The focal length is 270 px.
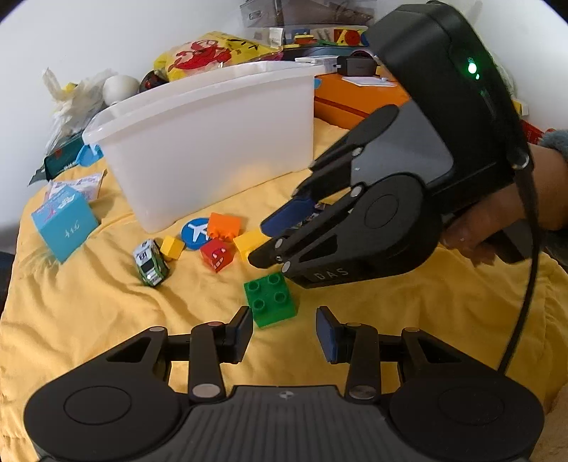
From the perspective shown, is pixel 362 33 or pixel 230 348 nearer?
pixel 230 348

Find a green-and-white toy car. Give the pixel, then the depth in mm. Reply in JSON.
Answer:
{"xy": [151, 262], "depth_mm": 221}

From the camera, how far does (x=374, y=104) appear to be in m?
0.353

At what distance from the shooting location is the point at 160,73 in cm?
48.9

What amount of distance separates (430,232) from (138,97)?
38.9 cm

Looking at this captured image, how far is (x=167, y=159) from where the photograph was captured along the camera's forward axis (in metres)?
0.233

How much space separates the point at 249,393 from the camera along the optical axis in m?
0.060

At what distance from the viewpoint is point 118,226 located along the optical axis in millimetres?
290

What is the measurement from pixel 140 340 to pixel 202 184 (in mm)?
222

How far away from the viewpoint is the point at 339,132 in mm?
409

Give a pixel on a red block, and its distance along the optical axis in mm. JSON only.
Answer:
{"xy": [217, 254], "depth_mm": 225}

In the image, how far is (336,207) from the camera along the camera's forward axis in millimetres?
137

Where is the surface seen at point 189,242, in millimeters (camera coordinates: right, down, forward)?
(-93, -11, 250)

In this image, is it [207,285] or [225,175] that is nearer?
[207,285]

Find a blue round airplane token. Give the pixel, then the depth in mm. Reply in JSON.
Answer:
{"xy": [196, 231], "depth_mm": 258}

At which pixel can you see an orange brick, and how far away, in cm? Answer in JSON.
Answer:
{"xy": [224, 226], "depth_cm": 24.8}

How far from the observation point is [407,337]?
0.088 meters

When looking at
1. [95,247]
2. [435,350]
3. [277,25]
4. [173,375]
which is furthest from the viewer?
[277,25]

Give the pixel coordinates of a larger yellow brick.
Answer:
(250, 242)

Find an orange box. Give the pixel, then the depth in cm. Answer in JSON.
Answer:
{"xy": [355, 100], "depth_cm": 37.9}

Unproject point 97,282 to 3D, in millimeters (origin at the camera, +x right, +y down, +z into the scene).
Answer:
(-190, 29, 220)

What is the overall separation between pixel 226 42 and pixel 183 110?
387 mm

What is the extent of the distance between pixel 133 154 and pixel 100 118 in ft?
0.414
